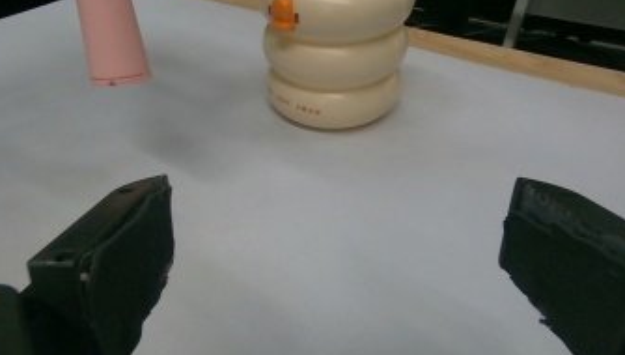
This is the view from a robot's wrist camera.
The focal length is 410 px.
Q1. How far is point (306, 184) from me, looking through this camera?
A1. 0.252 m.

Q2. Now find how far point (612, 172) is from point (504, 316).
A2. 0.140 m.

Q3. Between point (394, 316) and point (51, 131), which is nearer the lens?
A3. Point (394, 316).

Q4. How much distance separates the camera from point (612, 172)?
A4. 0.258 m.

